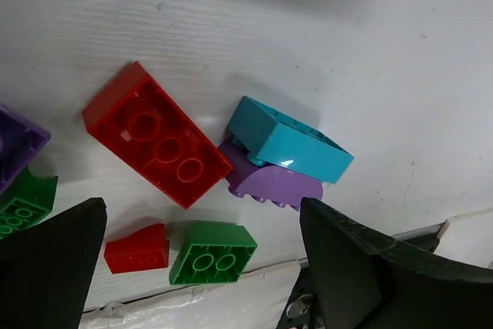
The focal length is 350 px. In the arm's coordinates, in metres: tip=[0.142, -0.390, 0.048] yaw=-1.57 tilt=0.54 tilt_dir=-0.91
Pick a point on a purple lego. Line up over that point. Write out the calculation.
Purple lego: at (275, 183)
Going straight down, the gripper lands at: (186, 184)
Gap right in the picture ≈ 0.044 m
Gap up in the picture ≈ -0.007 m
Picture right, in the arm's axes = (cos(yaw), sin(yaw)) = (cos(-1.57), sin(-1.57)) = (0.001, -1.000)
Picture up, in the arm's axes = (-sin(yaw), cos(yaw)) = (1.000, 0.001)
Move = gap right * picture right + gap up * picture up = 0.044 * (0.001, -1.000) + (-0.007) * (1.000, 0.001) = (-0.007, -0.044) m
New position = tip + move = (0.142, -0.390) + (-0.007, -0.044) = (0.135, -0.434) m
Distance to move = sqrt((-0.007)^2 + (-0.044)^2) = 0.045 m
Lined up before the move (within 0.02 m)? 0.045 >= 0.02, so no
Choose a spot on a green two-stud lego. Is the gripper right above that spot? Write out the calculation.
Green two-stud lego: at (26, 202)
Going straight down, the gripper lands at: (186, 184)
Gap right in the picture ≈ -0.066 m
Gap up in the picture ≈ 0.010 m, ignoring height (the point only appears below the landing spot because of the viewpoint)
Picture right, in the arm's axes = (cos(yaw), sin(yaw)) = (cos(-1.57), sin(-1.57)) = (0.001, -1.000)
Picture up, in the arm's axes = (-sin(yaw), cos(yaw)) = (1.000, 0.001)
Move = gap right * picture right + gap up * picture up = -0.066 * (0.001, -1.000) + 0.010 * (1.000, 0.001) = (0.010, 0.066) m
New position = tip + move = (0.142, -0.390) + (0.010, 0.066) = (0.152, -0.324) m
Distance to move = sqrt(0.010^2 + 0.066^2) = 0.067 m
Lined up (within 0.02 m)? 0.067 >= 0.02, so no
